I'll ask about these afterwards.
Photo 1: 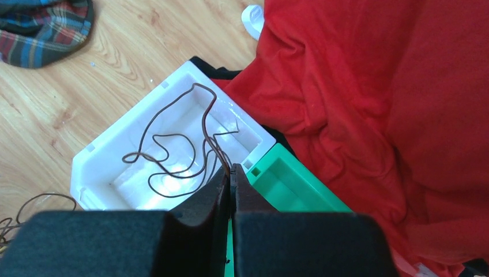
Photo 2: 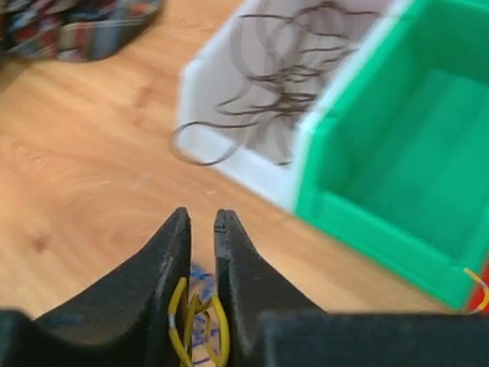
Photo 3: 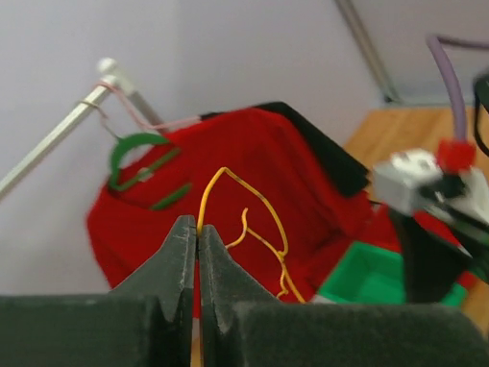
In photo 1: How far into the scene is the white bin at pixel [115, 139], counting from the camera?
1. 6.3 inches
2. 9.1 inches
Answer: 2
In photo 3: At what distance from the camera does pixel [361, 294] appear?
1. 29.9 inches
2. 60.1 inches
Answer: 1
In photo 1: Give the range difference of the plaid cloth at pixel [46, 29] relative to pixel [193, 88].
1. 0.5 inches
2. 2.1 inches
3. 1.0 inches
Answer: 2
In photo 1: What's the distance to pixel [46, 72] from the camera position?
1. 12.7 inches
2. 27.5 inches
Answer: 1
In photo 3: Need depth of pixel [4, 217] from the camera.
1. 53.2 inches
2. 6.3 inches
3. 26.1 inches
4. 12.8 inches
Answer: 3
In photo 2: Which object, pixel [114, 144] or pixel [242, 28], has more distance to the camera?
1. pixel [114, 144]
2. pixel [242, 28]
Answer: 1
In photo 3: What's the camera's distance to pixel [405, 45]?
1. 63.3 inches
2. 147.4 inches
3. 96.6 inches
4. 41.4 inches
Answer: 4
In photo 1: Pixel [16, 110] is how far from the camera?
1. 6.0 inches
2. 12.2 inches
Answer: 2
